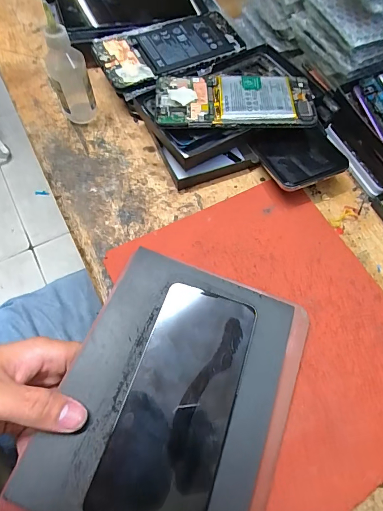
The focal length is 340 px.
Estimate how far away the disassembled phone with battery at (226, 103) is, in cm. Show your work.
Edge pixels: (155, 100), (313, 100)
Physical size across the line of sight ≈ 15.5 cm
Size in pixels = 313 - 155 = 158 px
Distance = focal length · physical size / size in pixels = 340 · 15.5 / 158 = 33.4 cm
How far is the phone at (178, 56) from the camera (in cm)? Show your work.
Edge pixels: (101, 69), (235, 30)
Physical size across the line of sight ≈ 15.7 cm
Size in pixels = √((235 - 101)² + (69 - 30)²) = 140 px
Distance = focal length · physical size / size in pixels = 340 · 15.7 / 140 = 38.1 cm
